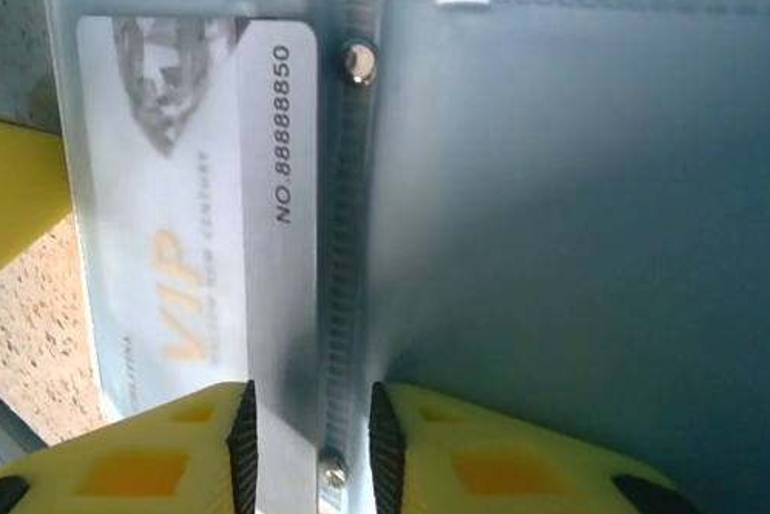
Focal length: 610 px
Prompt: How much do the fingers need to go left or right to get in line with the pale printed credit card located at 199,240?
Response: 1.9 cm left

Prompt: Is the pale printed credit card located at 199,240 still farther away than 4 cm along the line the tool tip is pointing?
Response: No

